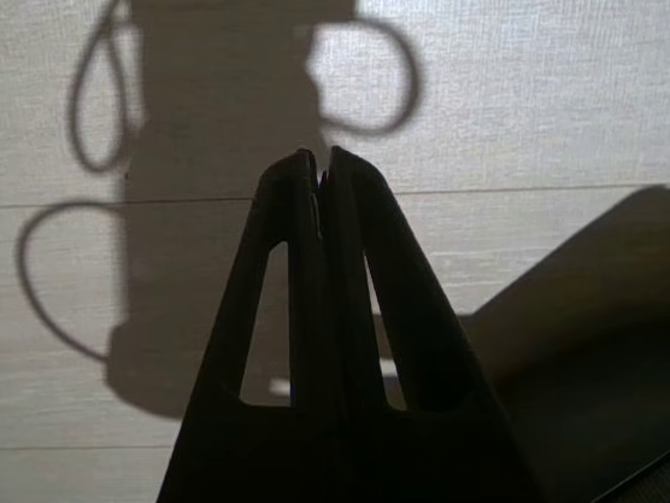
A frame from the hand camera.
**What depth would a depth sensor at the camera report for the surface at column 321, row 21 (cm)? Format: JSON**
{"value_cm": 44.6}

**So how far away from us is the surface at column 551, row 144 in this picture (cm)? Format: JSON**
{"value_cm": 49.2}

**Quick sanity check: the surface at column 570, row 244 more than 120 centimetres out from the camera? Format: JSON**
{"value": false}

**How far is the surface at column 28, row 333 from me, looking through this camera (cm)? Format: JSON**
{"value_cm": 52.7}

